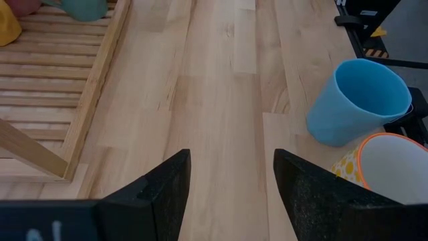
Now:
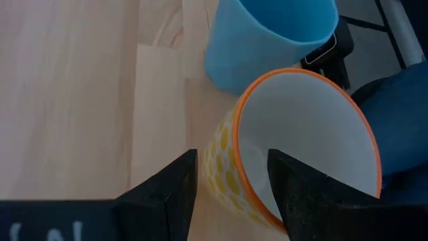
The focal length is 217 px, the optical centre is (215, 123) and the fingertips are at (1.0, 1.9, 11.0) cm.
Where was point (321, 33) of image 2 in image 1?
[399, 108]
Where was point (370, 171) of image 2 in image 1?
out of view
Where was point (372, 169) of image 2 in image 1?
out of view
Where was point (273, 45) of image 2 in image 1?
[364, 118]
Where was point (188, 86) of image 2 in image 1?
[297, 140]
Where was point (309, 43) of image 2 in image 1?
[391, 116]
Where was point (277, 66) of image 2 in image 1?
[366, 129]
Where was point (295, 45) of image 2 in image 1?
[380, 118]
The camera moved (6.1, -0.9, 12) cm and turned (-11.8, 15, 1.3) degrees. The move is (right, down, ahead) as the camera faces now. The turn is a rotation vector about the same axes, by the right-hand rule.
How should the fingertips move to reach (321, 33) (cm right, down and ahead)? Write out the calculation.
Match in image 1: (399, 108)
Lens distortion: small
With the camera's turn undone = (399, 108) rotated by (11.8, -15, -1.3) degrees = (321, 65)
Disparity in y = 65 - 33 = 32 px
Pixels from centre = 65 - 123 = -58 px
Depth = (focal length * move down - pixels from centre * move ahead) / disparity = (217 * (-0.9) - (-58) * 12) / 32 = (-195.3 - (-696)) / 32 = 500.7 / 32 = 15.6 cm
Right of the camera = (x - centre x) * depth / focal length = (321 - 215) * 15.6 / 217 = 7.6 cm
Down from the camera = (y - centre y) * depth / focal length = (33 - 123) * 15.6 / 217 = -6.5 cm
From the fingertips = (right, down, depth) - fingertips = (7.6, -6.5, 15.6) - (1.0, 1.9, 11.0) = (6.6, -8.4, 4.6) cm
Between the fingers? no
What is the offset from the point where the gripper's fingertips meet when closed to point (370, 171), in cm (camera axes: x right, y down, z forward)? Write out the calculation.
Match in image 1: out of view, so can't triangulate
Depth: about 11.9 cm
Right of the camera = (x - centre x) * depth / focal length = (370 - 215) * 11.9 / 217 = 8.5 cm
Down from the camera = (y - centre y) * depth / focal length = (171 - 123) * 11.9 / 217 = 2.6 cm
From the fingertips = (right, down, depth) - fingertips = (8.5, 2.6, 11.9) - (1.0, 1.9, 11.0) = (7.5, 0.7, 0.9) cm
Between the fingers? no
